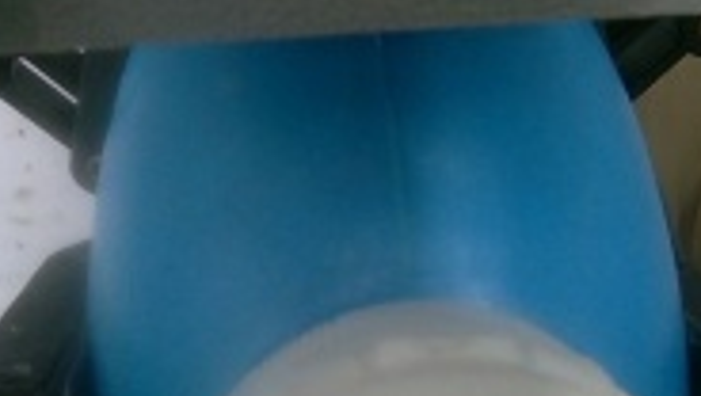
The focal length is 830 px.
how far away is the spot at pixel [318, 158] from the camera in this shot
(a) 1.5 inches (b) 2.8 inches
(b) 2.8 inches
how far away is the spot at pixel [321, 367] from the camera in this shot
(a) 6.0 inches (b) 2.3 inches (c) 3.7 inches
(b) 2.3 inches
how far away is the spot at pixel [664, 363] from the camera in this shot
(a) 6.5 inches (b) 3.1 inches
(b) 3.1 inches
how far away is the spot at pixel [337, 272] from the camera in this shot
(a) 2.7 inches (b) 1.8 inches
(a) 2.7 inches
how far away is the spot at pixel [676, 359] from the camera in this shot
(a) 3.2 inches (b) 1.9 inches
(a) 3.2 inches
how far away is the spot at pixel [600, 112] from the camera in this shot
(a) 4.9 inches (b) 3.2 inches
(b) 3.2 inches
